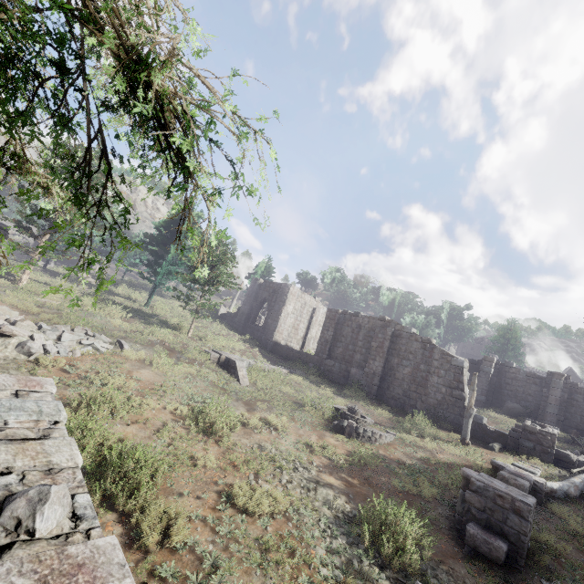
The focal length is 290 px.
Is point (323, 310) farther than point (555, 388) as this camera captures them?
Yes

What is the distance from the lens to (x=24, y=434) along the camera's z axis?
10.8 ft

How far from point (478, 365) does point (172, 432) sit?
84.6ft

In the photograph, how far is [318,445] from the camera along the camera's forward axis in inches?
444

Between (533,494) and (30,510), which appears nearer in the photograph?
(30,510)

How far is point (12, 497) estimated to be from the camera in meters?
2.28

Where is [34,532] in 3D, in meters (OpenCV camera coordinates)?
(-1.84, 1.72, 2.09)

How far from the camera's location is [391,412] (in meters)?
18.3

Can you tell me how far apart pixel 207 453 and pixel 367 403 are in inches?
493

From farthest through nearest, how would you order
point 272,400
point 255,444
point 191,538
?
1. point 272,400
2. point 255,444
3. point 191,538

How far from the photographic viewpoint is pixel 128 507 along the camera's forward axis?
225 inches

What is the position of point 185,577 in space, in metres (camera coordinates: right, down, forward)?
(-1.79, 4.80, 4.91)

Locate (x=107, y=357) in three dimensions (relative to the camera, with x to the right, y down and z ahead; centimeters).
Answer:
(-758, 268, 1198)

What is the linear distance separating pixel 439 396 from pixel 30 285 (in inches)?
1033

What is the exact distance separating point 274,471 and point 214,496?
2243 millimetres

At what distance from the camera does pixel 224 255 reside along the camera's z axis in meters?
22.0

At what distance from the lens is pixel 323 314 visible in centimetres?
3444

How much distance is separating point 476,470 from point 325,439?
20.0 feet

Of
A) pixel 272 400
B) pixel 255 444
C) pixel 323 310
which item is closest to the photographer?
pixel 255 444

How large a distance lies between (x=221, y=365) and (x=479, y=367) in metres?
22.0

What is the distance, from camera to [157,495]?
255 inches

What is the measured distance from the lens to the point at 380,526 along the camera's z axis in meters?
7.55

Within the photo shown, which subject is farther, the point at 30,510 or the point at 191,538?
the point at 191,538
